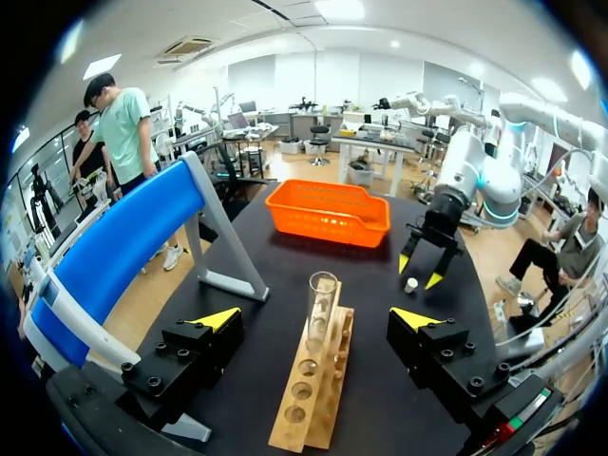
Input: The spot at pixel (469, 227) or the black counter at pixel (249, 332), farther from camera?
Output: the spot at pixel (469, 227)
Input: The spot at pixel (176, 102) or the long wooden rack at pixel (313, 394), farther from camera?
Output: the spot at pixel (176, 102)
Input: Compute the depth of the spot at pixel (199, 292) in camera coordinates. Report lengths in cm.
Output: 36.4 cm
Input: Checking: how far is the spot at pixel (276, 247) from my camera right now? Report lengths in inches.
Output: 18.6 in
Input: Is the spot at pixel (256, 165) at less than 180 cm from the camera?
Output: no
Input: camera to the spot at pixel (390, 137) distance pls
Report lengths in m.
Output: 1.461 m
